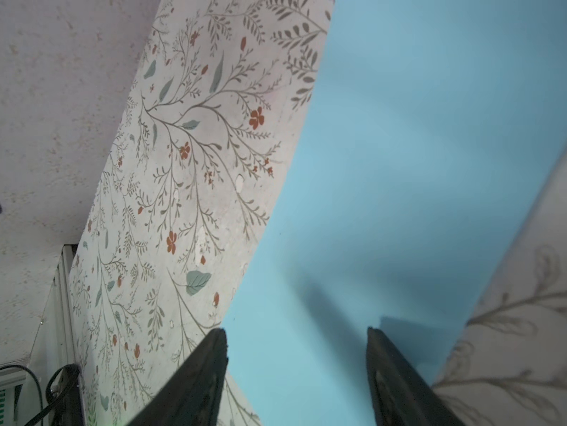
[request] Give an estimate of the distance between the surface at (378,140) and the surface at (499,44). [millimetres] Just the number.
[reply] 49
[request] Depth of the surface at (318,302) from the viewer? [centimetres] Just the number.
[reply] 11
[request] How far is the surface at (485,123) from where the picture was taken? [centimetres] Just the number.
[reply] 8
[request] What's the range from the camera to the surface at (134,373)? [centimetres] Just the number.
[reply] 23
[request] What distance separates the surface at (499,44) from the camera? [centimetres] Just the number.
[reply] 8
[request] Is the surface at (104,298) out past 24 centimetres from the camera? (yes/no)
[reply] Yes.
